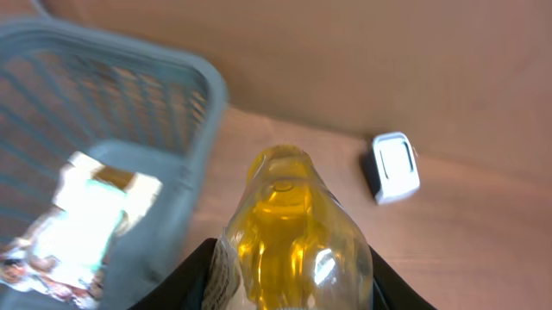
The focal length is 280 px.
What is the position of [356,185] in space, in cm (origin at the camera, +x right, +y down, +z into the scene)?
(18.0, 6.7, 63.3)

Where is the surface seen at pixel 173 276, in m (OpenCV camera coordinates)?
(-0.024, 0.029, 0.066)

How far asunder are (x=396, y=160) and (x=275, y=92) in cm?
29.5

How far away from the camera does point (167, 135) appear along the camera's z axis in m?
0.501

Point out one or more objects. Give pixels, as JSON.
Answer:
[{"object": "bottle", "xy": [293, 232]}]

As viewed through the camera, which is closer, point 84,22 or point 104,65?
point 104,65

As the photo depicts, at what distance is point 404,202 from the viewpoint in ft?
2.074

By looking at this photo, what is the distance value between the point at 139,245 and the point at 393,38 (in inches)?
21.58

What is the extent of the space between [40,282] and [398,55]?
664 millimetres

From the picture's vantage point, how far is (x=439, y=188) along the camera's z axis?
66.5 cm

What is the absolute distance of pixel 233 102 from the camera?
0.676m

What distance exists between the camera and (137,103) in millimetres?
437

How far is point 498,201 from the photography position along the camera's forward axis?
0.676 meters

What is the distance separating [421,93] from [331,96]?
0.171m

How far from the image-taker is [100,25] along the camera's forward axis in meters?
0.551

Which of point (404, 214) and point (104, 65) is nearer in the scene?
point (104, 65)

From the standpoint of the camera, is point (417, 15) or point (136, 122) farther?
point (136, 122)

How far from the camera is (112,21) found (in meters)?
0.539
